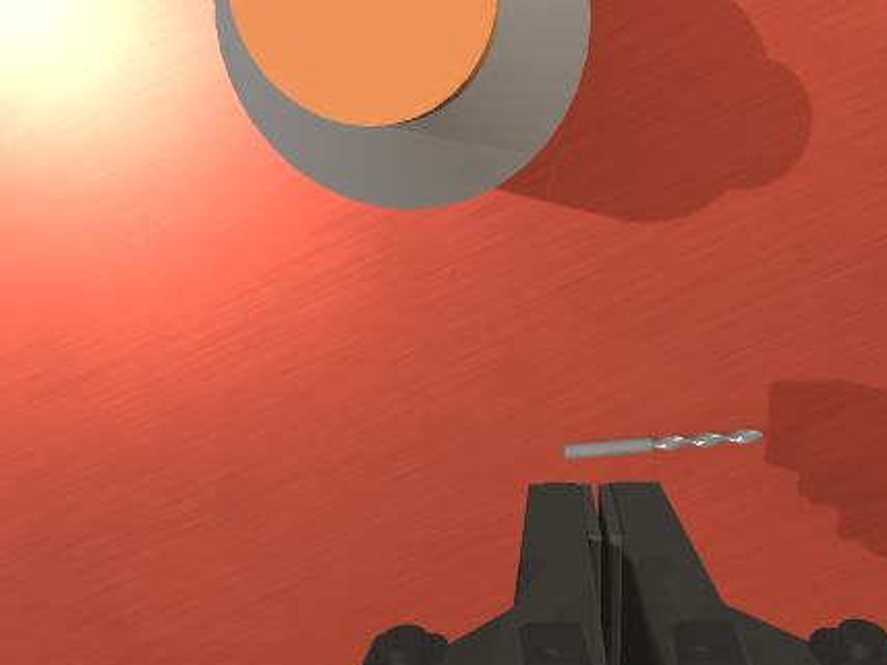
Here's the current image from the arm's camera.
**Question:** does the gripper need to shift left to line up with the drill bit @ (x=657, y=444)
Return a boolean.
**Answer:** False

**Question:** how much do we shift the wrist sideways to center the fingers on the bottle @ (x=403, y=81)
**Answer:** Left: 2.5 centimeters

**Question:** Lateral offset, tool tip to the spot at (x=179, y=463)?
**Answer:** Left: 11.0 centimeters

**Question:** Fingers closer to the spot at (x=274, y=330) or the spot at (x=784, y=626)?
**Answer:** The spot at (x=274, y=330)

**Question:** Tell me how much farther the gripper must advance to line up with the drill bit @ (x=657, y=444).
**Answer:** 10.5 centimeters

**Question:** Along the approach vector, what's the offset from the TCP to the spot at (x=179, y=463)?
**Answer:** 10.6 centimeters

